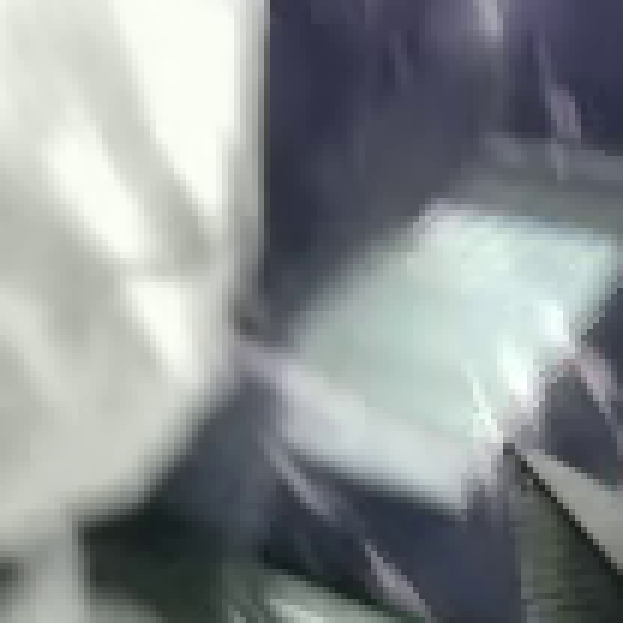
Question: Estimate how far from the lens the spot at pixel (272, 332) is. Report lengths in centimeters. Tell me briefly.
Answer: The depth is 22.3 centimetres.

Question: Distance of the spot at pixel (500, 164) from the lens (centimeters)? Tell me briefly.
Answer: Around 17.4 centimetres.

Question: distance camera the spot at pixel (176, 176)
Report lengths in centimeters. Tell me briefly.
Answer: Looks like 21.0 centimetres.

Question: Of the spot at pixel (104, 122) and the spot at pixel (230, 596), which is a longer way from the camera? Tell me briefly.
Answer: The spot at pixel (230, 596).

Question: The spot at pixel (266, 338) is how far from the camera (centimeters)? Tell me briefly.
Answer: The camera is 22.6 centimetres from the spot at pixel (266, 338).

